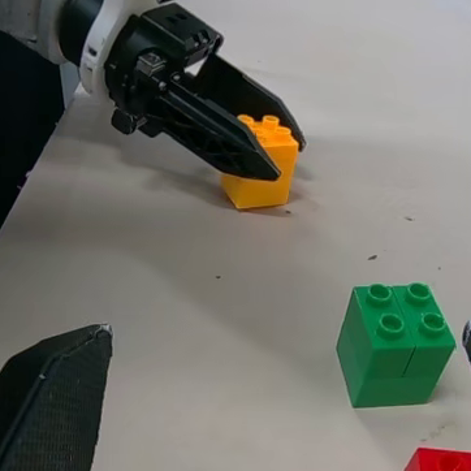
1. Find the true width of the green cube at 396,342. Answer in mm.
40 mm
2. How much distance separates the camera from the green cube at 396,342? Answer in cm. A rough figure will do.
15 cm
